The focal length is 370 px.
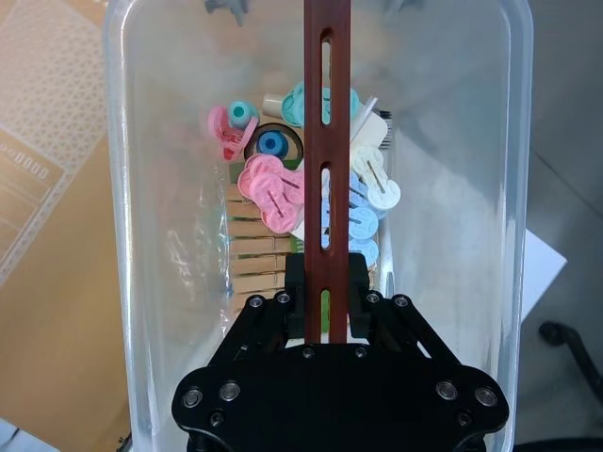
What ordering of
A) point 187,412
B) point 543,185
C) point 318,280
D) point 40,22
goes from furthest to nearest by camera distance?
point 543,185
point 40,22
point 318,280
point 187,412

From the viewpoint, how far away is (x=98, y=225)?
433mm

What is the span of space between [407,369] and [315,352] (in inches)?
1.17

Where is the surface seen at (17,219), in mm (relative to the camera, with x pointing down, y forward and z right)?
(-8, 424, -327)

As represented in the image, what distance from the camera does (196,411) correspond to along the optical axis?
0.340 ft

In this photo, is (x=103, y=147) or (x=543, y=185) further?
(x=543, y=185)

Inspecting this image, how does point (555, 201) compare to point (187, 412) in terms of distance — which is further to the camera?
point (555, 201)

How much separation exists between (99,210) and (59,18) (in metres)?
0.215

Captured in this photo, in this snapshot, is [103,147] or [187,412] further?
[103,147]

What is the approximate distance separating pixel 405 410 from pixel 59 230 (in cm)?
45.3

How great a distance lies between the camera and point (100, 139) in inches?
16.60

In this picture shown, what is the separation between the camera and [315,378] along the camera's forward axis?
11.3 cm

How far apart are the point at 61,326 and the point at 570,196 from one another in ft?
4.033

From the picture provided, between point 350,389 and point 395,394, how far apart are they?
1.3 cm

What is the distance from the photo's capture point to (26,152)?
41.6cm

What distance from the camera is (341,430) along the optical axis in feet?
0.322

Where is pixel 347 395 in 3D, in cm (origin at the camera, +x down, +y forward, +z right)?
(4.9, 10.8, 1.4)

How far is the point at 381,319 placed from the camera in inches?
5.72

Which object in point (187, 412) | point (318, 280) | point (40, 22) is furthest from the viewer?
point (40, 22)

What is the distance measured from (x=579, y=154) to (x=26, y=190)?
4.106 ft

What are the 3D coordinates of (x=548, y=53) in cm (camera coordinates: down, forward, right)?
(-45.6, 96.3, 65.5)

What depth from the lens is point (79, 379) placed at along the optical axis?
45.3 cm

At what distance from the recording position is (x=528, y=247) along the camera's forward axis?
0.444 metres
